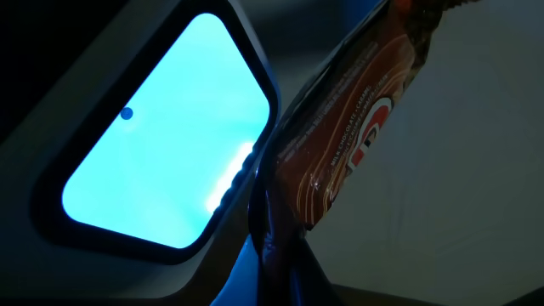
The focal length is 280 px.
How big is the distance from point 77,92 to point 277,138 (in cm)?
5.4

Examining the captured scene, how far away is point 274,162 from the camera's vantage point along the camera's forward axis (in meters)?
0.08

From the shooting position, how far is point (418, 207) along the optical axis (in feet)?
0.92

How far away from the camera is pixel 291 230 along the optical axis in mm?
79

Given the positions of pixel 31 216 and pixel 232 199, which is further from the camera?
pixel 232 199

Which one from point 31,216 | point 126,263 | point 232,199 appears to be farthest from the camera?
point 232,199

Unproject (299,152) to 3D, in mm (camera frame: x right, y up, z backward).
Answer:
(9, 0, -82)

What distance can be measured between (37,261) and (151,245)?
33 mm

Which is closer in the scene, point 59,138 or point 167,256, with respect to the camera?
point 59,138

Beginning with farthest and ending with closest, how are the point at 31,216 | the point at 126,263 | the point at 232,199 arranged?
the point at 232,199 > the point at 126,263 > the point at 31,216

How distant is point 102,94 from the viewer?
69 millimetres

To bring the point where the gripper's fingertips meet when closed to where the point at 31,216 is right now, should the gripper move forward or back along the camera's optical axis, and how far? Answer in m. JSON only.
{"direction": "back", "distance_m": 0.031}

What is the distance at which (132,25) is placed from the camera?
0.07 m

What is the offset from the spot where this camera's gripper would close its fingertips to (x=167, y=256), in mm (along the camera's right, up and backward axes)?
(-37, -4, -6)

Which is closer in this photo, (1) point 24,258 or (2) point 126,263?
(1) point 24,258

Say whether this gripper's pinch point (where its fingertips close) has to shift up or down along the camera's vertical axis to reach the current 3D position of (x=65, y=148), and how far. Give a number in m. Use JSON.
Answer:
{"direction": "up", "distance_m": 0.036}

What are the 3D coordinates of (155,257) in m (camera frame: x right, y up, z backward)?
(-0.040, -0.037, -0.096)

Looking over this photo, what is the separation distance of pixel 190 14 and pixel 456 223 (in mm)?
320

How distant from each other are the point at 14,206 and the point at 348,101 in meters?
0.09

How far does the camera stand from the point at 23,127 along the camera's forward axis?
60 mm

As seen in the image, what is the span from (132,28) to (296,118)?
0.05 meters

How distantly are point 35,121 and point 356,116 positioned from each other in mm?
84

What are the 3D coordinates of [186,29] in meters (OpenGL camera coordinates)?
(-0.026, 0.038, -0.085)

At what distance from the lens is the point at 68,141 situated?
66mm

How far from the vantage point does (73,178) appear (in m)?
0.07

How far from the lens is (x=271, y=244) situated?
3.09 inches

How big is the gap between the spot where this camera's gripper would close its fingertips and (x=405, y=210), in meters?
0.24
